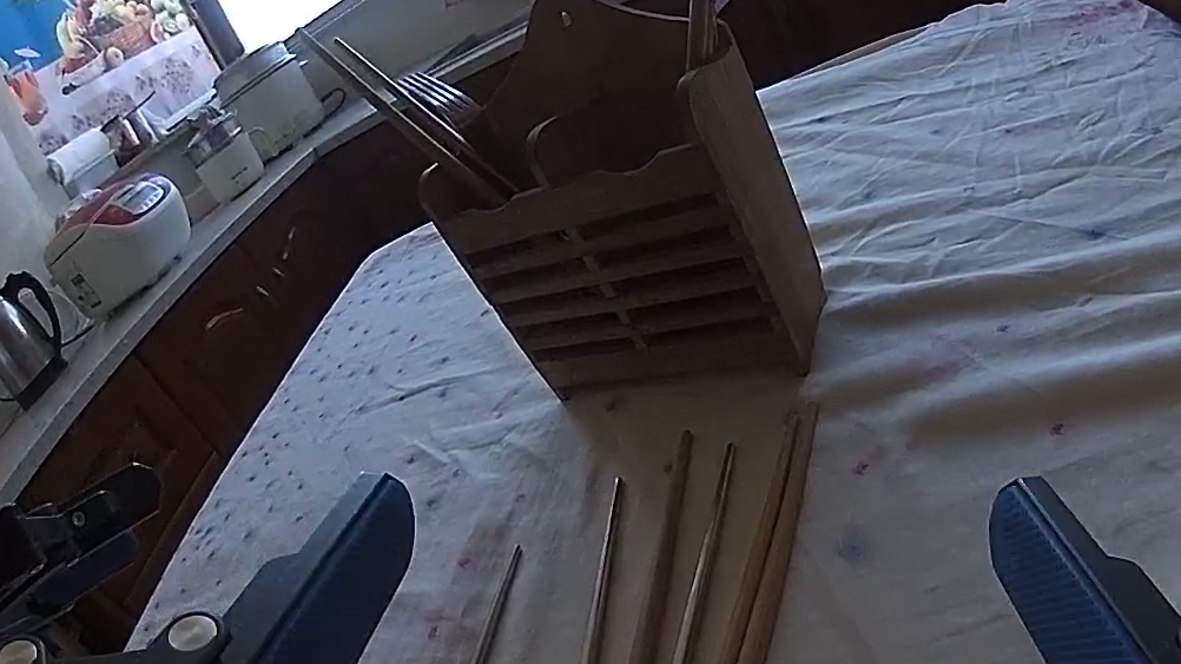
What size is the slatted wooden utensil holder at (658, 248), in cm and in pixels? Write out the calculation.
True span: about 18.8 cm
Opposite edges: (534, 5), (675, 375)
Span in pixels = sqrt((675 - 534)^2 + (375 - 5)^2) = 396 px
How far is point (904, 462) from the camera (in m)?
0.255
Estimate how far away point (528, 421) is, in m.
0.375
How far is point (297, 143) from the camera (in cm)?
175.1
